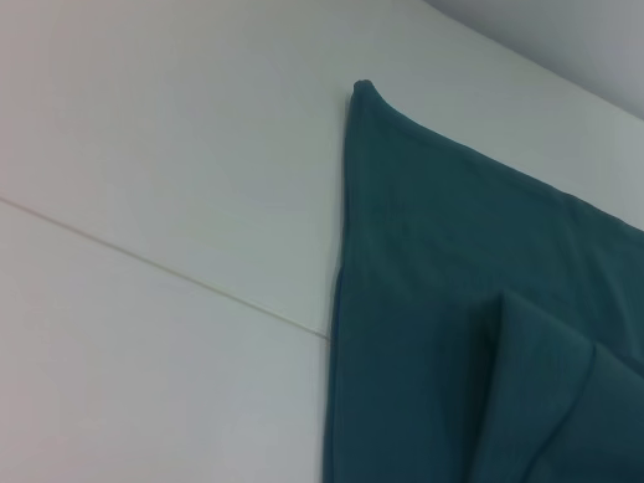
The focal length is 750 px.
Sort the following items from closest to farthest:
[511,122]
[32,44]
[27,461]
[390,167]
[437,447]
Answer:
[27,461], [437,447], [32,44], [390,167], [511,122]

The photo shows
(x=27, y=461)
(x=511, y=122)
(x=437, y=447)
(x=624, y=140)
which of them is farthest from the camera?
(x=624, y=140)

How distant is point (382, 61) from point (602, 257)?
235 mm

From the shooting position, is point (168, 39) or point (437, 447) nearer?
point (437, 447)

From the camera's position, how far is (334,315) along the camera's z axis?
0.340 m

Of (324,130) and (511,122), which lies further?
(511,122)

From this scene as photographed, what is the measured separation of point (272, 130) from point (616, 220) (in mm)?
288

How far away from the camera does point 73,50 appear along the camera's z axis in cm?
41.2

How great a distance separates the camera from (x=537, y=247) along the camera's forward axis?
48.1cm

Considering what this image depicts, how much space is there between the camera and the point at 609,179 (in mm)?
648

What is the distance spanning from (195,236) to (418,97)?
307 mm

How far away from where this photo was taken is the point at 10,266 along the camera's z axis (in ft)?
0.909

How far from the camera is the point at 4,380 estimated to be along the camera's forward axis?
0.789ft

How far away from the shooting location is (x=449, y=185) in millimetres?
491

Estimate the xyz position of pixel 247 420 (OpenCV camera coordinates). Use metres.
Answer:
(-0.027, 0.065, 0.272)

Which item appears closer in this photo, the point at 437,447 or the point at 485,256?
the point at 437,447

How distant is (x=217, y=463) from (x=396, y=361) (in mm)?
105

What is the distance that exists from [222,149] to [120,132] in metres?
0.055

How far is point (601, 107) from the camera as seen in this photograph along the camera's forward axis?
0.829m

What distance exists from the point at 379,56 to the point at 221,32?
0.517 ft

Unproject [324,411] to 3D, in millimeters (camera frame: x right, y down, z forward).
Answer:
(1, 67, 294)

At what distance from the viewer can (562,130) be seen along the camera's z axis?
27.34 inches

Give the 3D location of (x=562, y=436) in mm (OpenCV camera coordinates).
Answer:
(102, 83, 319)
